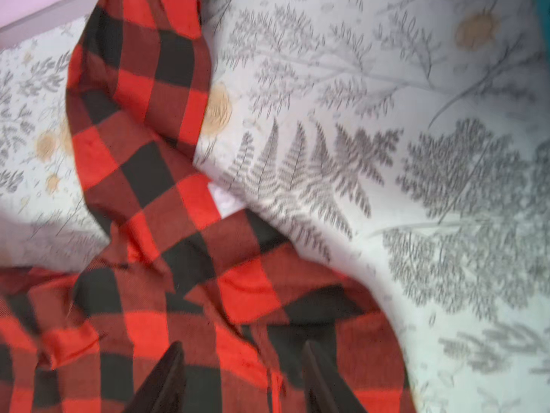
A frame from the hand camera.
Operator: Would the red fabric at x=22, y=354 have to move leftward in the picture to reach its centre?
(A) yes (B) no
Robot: B
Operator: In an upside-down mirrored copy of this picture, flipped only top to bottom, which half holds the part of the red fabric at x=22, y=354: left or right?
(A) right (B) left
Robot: B
